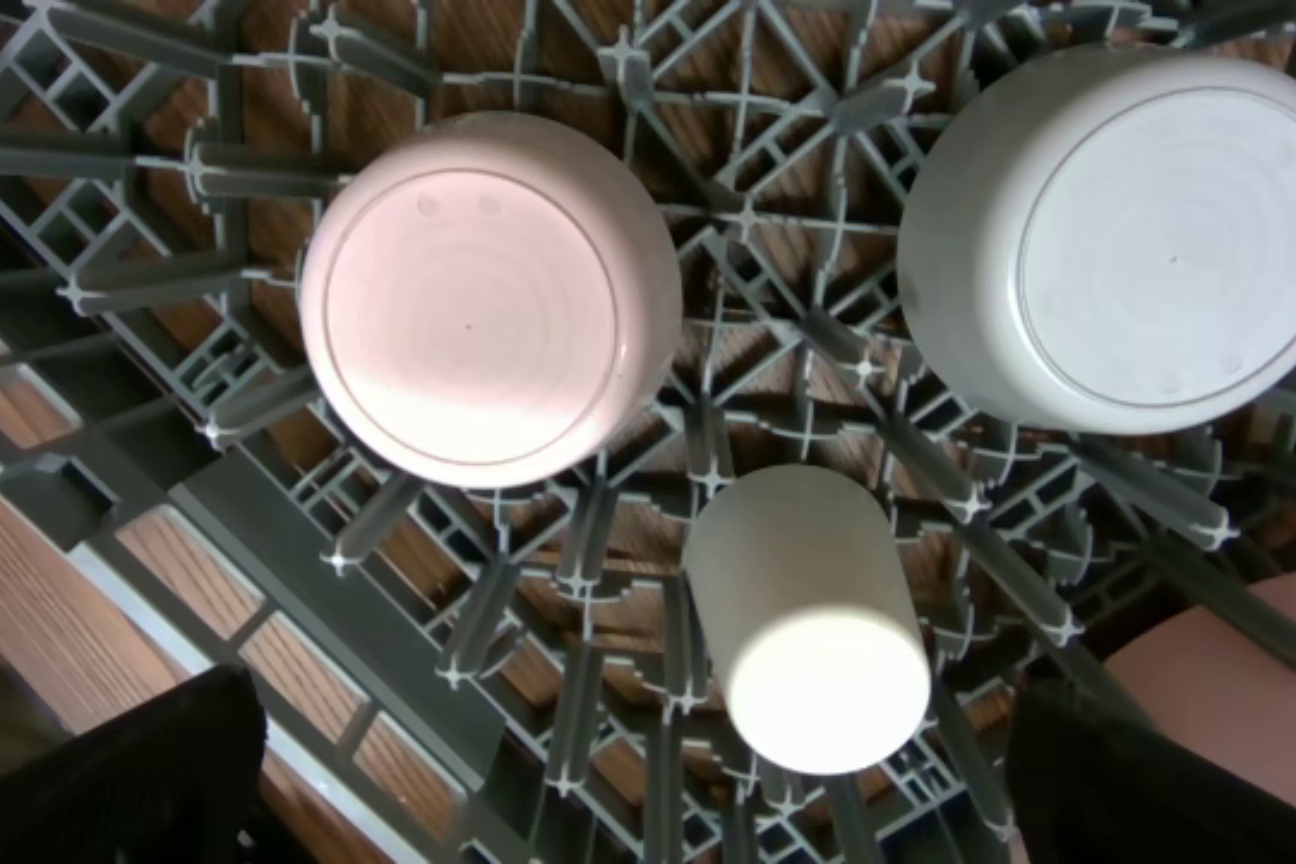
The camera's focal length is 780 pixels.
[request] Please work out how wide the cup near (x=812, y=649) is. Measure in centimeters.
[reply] 6.0 cm.
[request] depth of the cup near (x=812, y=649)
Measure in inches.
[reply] 8.3 in.
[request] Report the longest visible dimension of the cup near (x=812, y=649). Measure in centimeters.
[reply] 10.1 cm.
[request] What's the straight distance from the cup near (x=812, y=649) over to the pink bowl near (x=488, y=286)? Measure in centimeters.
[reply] 13.0 cm.
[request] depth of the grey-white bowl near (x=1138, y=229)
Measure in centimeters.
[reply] 19.9 cm.
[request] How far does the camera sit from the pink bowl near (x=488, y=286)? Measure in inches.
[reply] 8.1 in.
